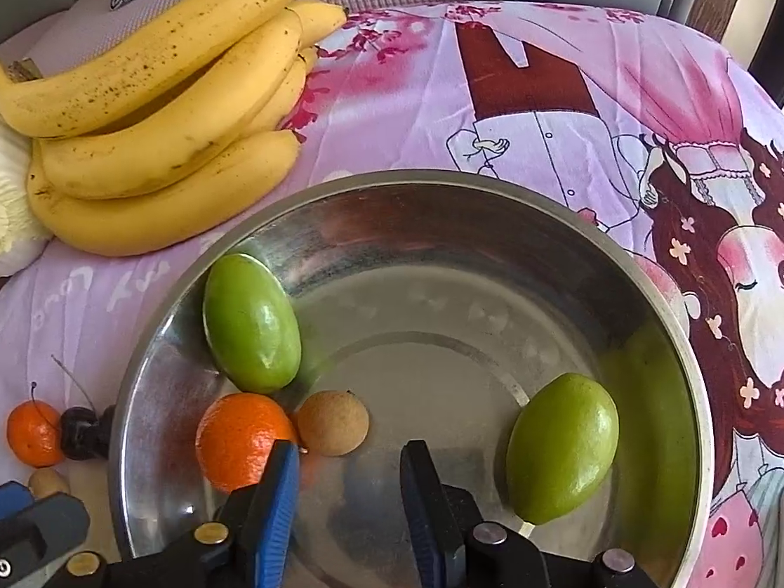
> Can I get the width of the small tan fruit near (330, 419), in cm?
2.8 centimetres.
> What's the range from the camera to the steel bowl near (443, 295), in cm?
18.5 centimetres.
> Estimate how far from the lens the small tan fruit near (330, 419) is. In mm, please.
159 millimetres.
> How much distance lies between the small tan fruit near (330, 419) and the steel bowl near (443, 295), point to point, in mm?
74 millimetres.
